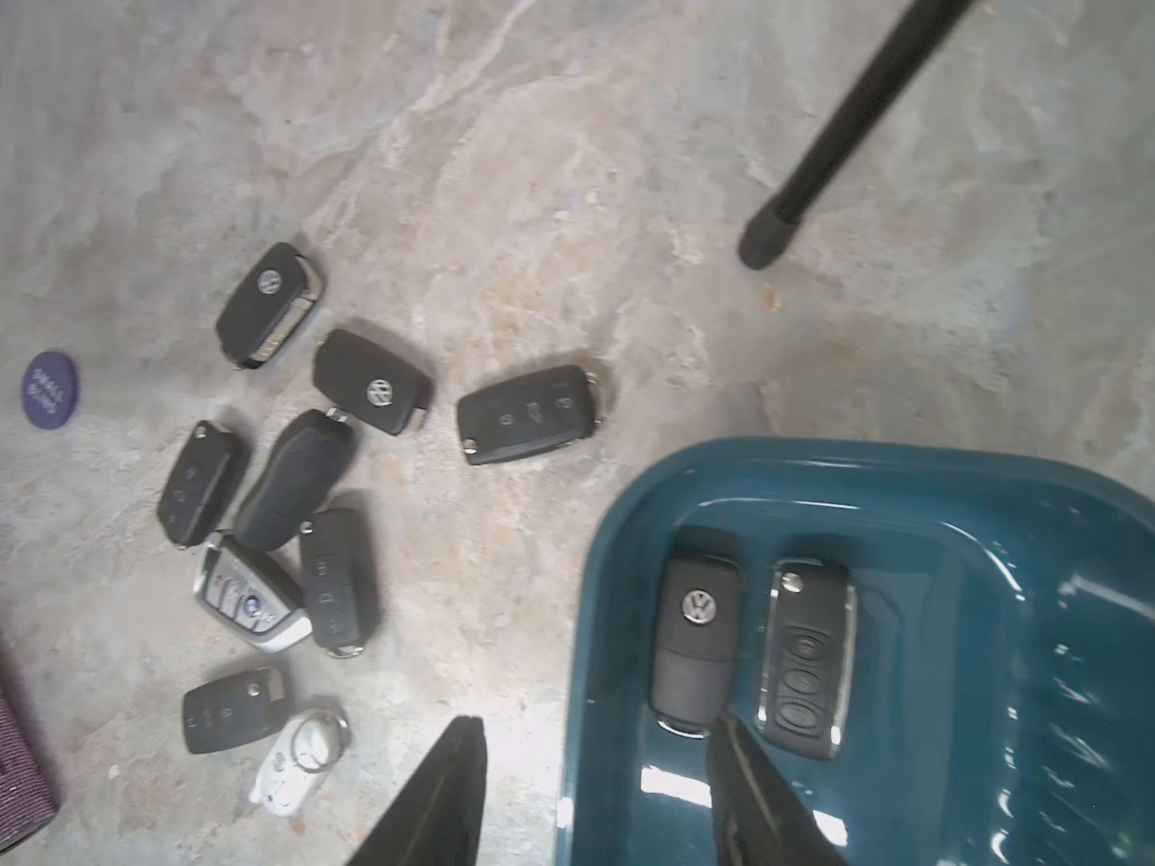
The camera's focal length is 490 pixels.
Would the black key at (375, 386) be cut away before the middle if you cropped the photo bit by bit from its left side?
yes
If I push the chrome-edged car key at (249, 597) from its left side, will it move away from the centre or toward the centre of the photo?
toward the centre
